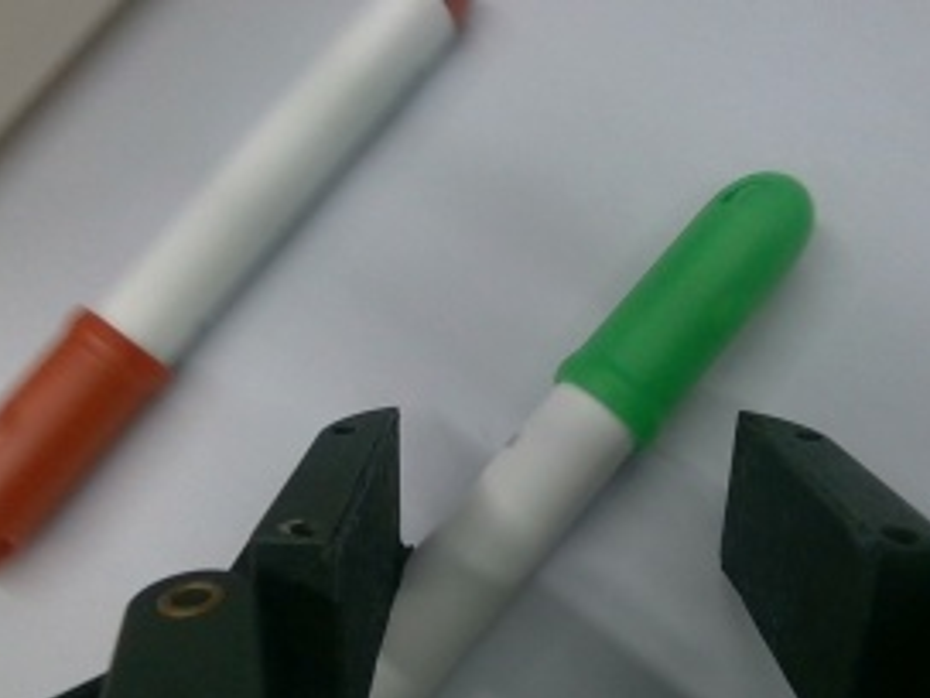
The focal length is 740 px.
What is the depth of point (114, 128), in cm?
14.4
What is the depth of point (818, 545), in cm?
7.2
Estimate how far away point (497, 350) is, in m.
0.12
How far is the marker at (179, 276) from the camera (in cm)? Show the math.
Physical size ≈ 1.4 cm
Opposite edges: (151, 252), (218, 310)
Size in the image = √((218 - 151)² + (310 - 252)²) = 89 px
Depth = focal length · physical size / size in the image = 740 · 1.4 / 89 = 11.6 cm
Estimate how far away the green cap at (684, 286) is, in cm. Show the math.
Physical size ≈ 1.5 cm
Opposite edges: (655, 263), (735, 328)
Size in the image = √((735 - 655)² + (328 - 263)²) = 103 px
Depth = focal length · physical size / size in the image = 740 · 1.5 / 103 = 10.8 cm
